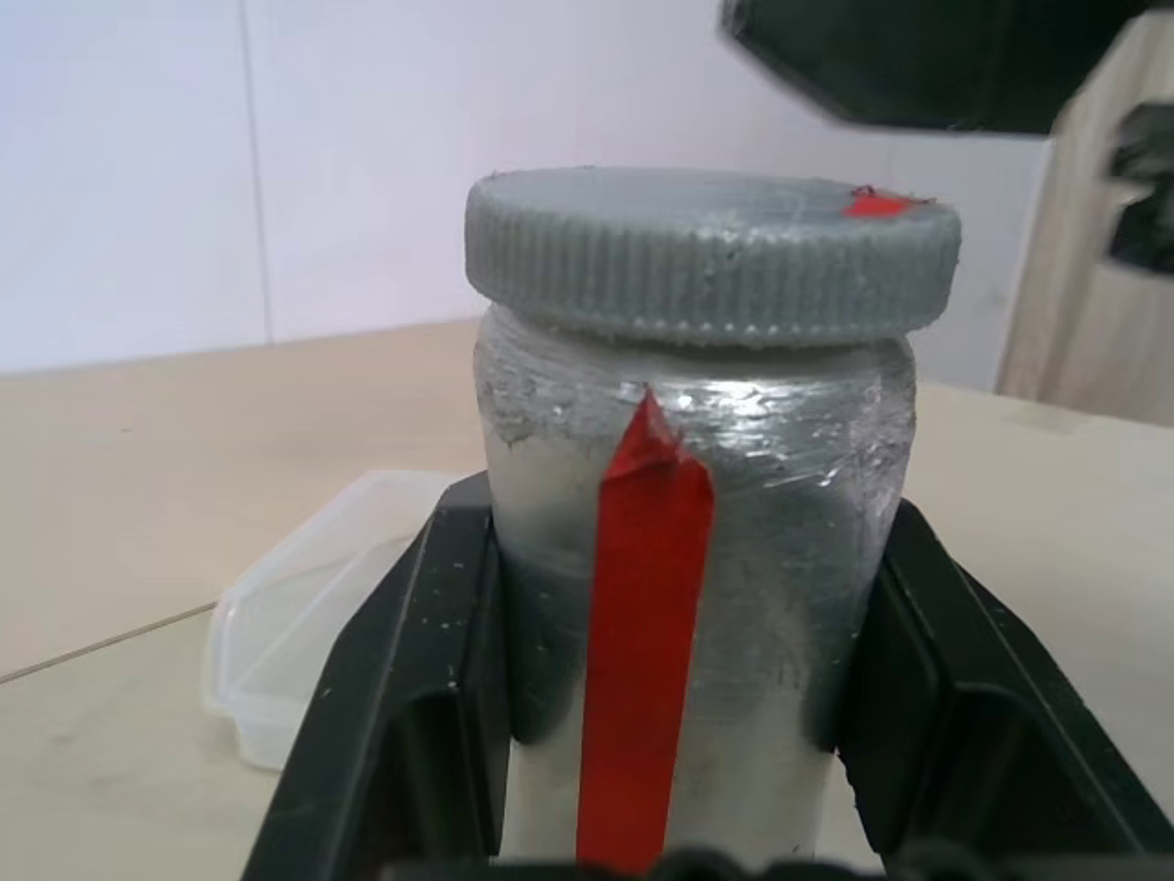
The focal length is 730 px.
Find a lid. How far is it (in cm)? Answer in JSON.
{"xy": [710, 250], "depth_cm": 5.5}
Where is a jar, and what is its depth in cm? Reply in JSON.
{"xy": [686, 553], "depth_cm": 6.1}
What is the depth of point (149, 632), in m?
0.234
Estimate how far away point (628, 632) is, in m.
0.064
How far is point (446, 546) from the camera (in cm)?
7.3
